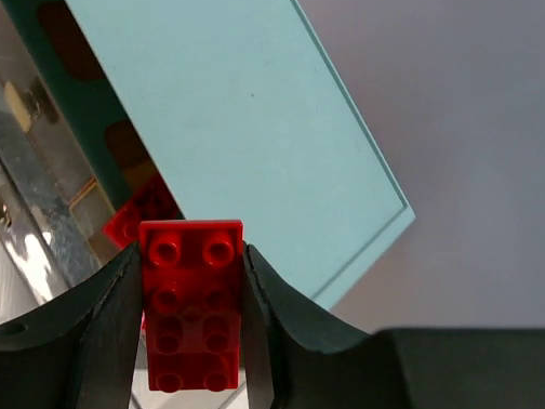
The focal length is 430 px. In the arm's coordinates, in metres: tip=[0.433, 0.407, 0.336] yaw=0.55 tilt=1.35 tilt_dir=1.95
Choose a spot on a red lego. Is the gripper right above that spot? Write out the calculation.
Red lego: at (190, 256)
Where the gripper would land: (193, 253)
Offset right in the picture ≈ -0.008 m
Offset up in the picture ≈ -0.006 m
Picture right, in the arm's axes = (cos(yaw), sin(yaw)) = (cos(0.55), sin(0.55)) = (0.853, 0.523)
Picture up, in the arm's axes = (-sin(yaw), cos(yaw)) = (-0.523, 0.853)
Move = offset right · picture right + offset up · picture up = -0.008 · (0.853, 0.523) + (-0.006) · (-0.523, 0.853) = (-0.004, -0.009) m
Target = tip + move = (0.433, 0.407) + (-0.004, -0.009) = (0.429, 0.398) m
Distance to move = √((-0.004)² + (-0.009)²) = 0.010 m
Lined up (within 0.02 m)? 0.010 < 0.02, so yes
